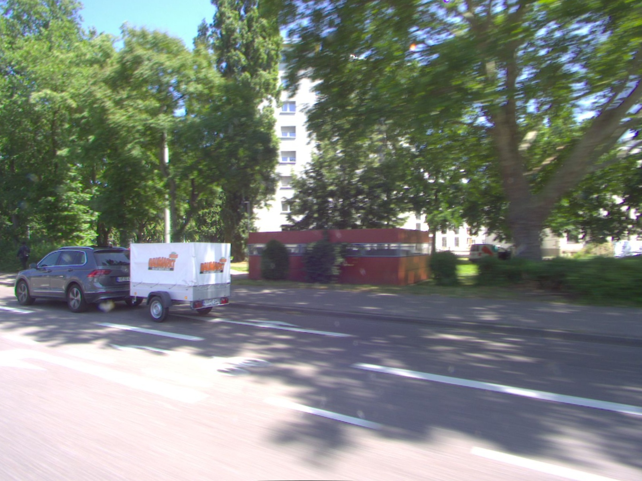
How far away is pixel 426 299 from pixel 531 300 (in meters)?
2.58

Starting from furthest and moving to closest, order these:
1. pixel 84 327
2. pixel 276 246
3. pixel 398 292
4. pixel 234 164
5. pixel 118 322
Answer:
pixel 234 164
pixel 276 246
pixel 398 292
pixel 118 322
pixel 84 327

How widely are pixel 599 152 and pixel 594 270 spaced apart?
18.6ft

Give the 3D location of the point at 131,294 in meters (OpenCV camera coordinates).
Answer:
(-4.78, 1.31, 9.71)

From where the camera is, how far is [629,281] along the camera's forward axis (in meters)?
9.40

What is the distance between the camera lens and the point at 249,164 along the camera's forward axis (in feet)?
65.1

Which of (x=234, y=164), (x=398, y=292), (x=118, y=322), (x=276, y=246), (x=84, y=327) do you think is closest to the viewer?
(x=84, y=327)

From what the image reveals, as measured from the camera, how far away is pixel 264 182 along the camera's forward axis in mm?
19856

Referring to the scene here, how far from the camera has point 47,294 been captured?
10194mm

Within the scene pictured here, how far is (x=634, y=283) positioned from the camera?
30.8 feet

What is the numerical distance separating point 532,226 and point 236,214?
26.9 m

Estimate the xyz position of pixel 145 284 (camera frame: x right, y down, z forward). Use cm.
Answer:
(-402, 96, 880)

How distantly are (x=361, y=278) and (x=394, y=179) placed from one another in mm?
7125

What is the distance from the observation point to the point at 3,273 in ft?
71.5

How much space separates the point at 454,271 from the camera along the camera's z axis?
13702 mm

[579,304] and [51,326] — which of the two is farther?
[579,304]

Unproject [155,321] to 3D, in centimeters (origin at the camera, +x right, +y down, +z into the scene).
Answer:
(-360, 169, 840)

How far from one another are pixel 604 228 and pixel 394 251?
71.7 ft

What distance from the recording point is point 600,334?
6.87m

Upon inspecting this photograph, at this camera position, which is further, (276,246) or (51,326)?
(276,246)

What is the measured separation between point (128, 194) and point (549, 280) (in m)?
18.5

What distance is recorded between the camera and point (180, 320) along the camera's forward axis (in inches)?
335

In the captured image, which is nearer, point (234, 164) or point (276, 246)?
point (276, 246)
